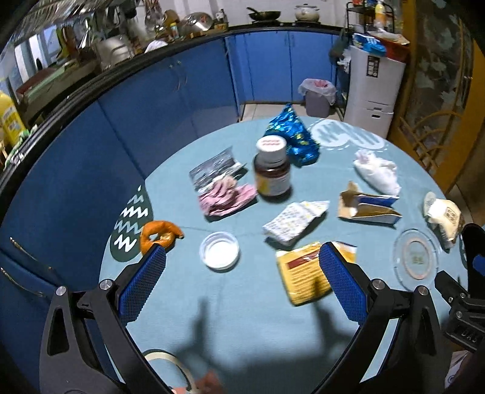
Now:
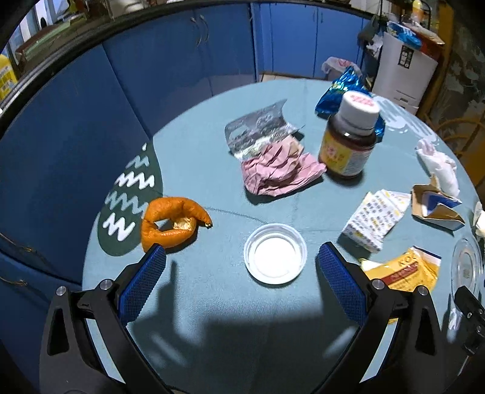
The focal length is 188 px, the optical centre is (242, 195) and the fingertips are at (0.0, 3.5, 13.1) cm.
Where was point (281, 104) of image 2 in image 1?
[230, 149]
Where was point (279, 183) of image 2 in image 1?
[224, 207]
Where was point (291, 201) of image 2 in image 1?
[233, 218]
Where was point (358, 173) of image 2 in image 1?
[283, 192]
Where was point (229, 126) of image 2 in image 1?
[192, 172]
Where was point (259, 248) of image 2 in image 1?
[211, 248]
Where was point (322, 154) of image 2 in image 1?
[255, 183]
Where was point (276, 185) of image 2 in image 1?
[222, 208]
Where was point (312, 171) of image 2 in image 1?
[248, 196]
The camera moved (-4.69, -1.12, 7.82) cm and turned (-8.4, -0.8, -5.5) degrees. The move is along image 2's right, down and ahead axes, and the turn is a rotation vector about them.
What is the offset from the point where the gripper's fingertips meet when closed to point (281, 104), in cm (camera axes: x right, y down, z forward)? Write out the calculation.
In image 1: (230, 149)
Lens distortion: too large to triangulate
Depth ~ 17.4 cm
Right of the camera ~ 4.1 cm
Down from the camera ~ -9.4 cm
Offset = (right, down, depth) - fingertips = (4.1, -9.4, 17.4) - (0.0, 3.5, 13.1) = (4.1, -12.9, 4.3) cm
Between the fingers? no
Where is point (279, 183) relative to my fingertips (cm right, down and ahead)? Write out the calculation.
In image 1: (224, 207)
Lens distortion: small
With the camera's turn undone = (224, 207) rotated by (8.4, 0.8, 5.5) degrees = (227, 178)
Shift in x = 227 - 279 = -52 px
Pixels from centre = 227 - 242 = -15 px
Depth = (focal length * move right - pixels from centre * move ahead) / shift = (188 * (-4.69) - (-15) * 7.82) / (-52) = (-881.72 - (-117.3)) / (-52) = -764.42 / (-52) = 14.7 cm
Right of the camera = (x - centre x) * depth / focal length = (279 - 242) * 14.7 / 188 = 2.9 cm
Down from the camera = (y - centre y) * depth / focal length = (183 - 195) * 14.7 / 188 = -0.9 cm
Offset = (right, down, depth) - fingertips = (2.9, -0.9, 14.7) - (0.0, 3.5, 13.1) = (2.9, -4.4, 1.6) cm
Between the fingers? no
